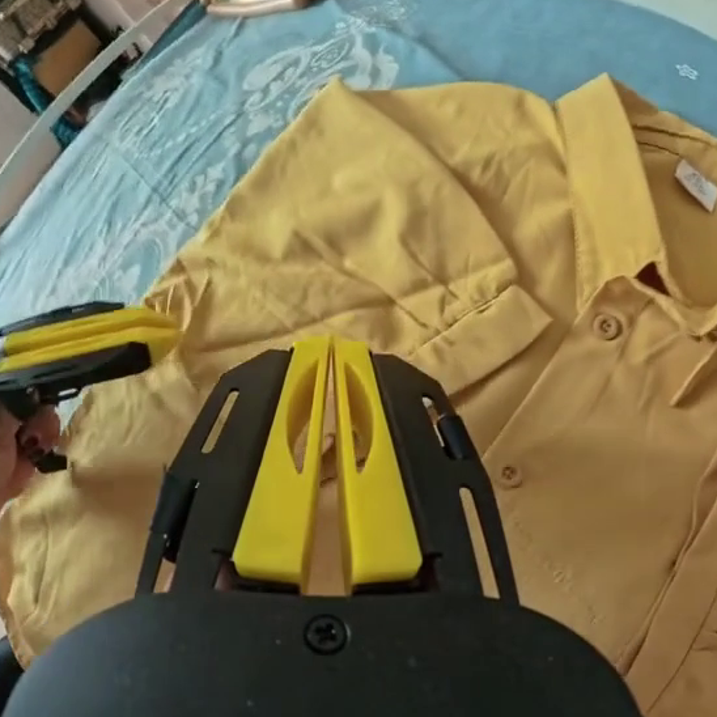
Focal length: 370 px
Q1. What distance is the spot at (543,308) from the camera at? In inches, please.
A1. 8.5 in.

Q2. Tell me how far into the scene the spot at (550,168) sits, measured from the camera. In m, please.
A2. 0.228 m.

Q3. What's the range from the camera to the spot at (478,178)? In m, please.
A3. 0.245 m.

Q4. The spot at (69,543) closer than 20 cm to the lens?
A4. No.

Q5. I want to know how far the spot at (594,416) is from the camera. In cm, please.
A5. 18.8 cm.

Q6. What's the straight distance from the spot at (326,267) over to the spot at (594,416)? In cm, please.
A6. 20.6 cm.

